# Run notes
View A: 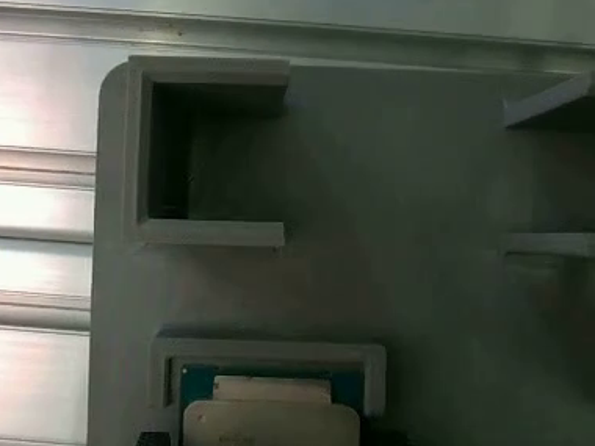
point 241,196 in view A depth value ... 16.2 centimeters.
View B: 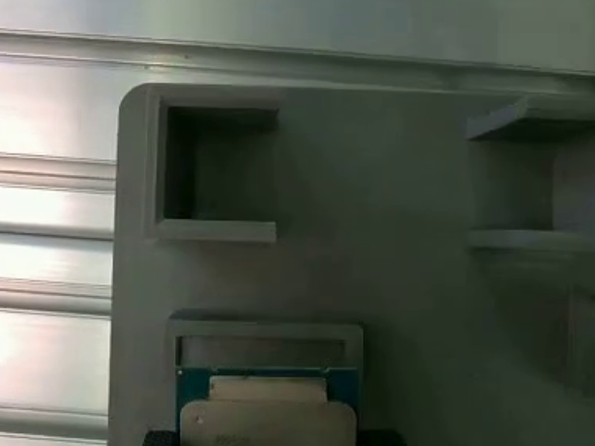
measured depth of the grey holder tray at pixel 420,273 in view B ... 19.4 centimeters.
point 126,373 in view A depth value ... 15.8 centimeters.
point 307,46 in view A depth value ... 17.2 centimeters.
